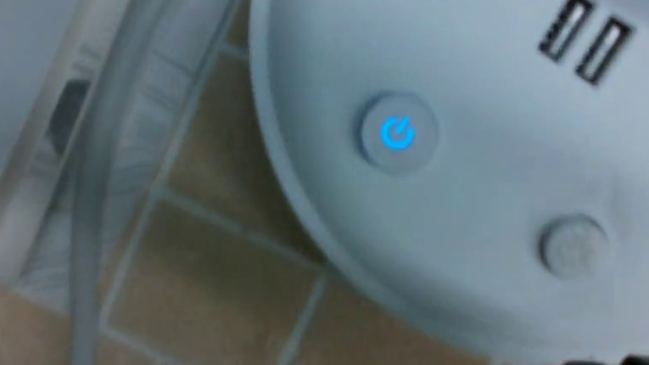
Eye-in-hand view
Question: From the camera's view, does putting your hand on the right side of the blue button at pixel (396, 133) and pushing move the blue button at pixel (396, 133) toward the plain button at pixel (573, 244)?
Answer: no

Question: Rotate this image 180 degrees: would the plain button at pixel (573, 244) then appear lower than the blue button at pixel (396, 133)?
Answer: no

Question: After rotating the image 180 degrees, does the plain button at pixel (573, 244) appear to the left of the blue button at pixel (396, 133)?
Answer: yes

